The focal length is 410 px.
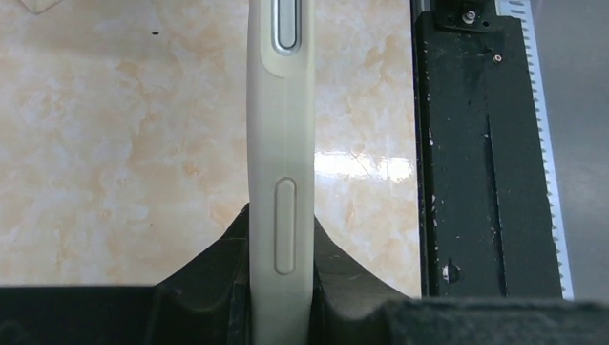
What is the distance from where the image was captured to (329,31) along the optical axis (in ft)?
1.39

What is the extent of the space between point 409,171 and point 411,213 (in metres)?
0.04

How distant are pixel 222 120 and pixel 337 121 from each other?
0.354 ft

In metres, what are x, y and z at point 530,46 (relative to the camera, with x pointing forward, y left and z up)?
(0.459, -0.244, 0.137)

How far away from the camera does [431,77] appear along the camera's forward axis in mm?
426

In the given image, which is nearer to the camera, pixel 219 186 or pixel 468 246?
pixel 219 186

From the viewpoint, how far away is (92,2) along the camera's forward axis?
0.38 meters

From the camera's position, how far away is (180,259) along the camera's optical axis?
334 mm

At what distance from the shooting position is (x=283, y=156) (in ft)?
0.24

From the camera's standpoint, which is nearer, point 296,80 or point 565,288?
point 296,80

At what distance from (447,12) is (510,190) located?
195 millimetres

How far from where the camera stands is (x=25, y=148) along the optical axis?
1.091ft

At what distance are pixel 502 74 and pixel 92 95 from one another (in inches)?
16.00

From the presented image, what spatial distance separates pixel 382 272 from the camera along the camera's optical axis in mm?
364

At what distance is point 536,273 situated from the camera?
38.4 cm

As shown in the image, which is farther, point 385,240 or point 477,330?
point 385,240

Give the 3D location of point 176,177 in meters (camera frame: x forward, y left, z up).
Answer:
(0.351, 0.112, -0.004)
